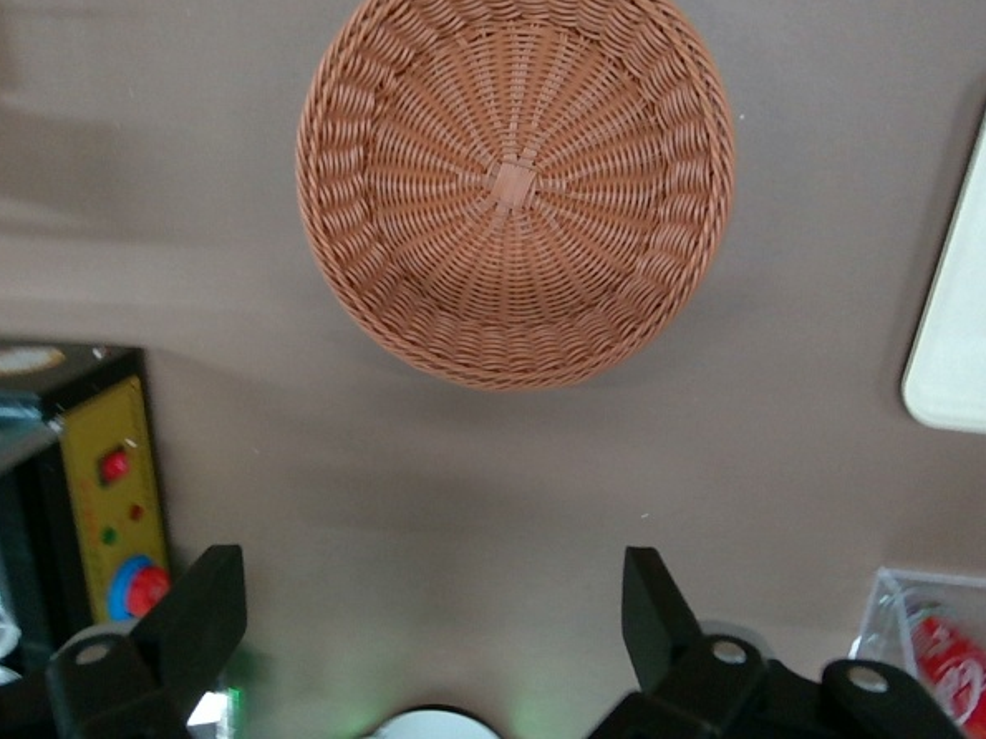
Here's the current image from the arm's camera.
What's the left/right, up/down, in/out move that gets the jaws onto the basket at [514, 158] in centimeters?
Answer:
The three-part move needed to put the fingertips on the basket at [514, 158] is 3.4 cm right, 13.9 cm up and 32.8 cm forward.
